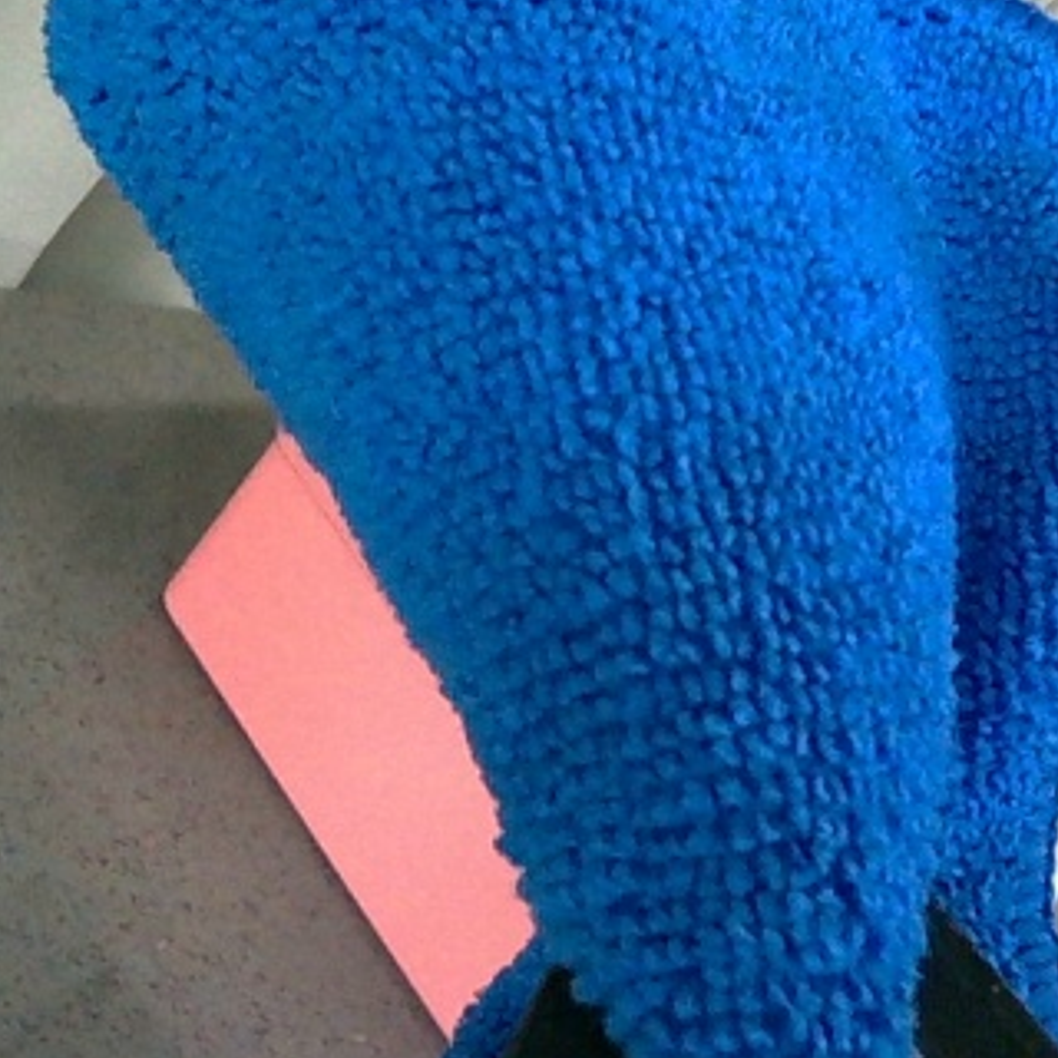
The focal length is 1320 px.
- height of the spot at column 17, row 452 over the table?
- 0.0 cm
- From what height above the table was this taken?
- 30.9 cm
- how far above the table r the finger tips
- 26.6 cm
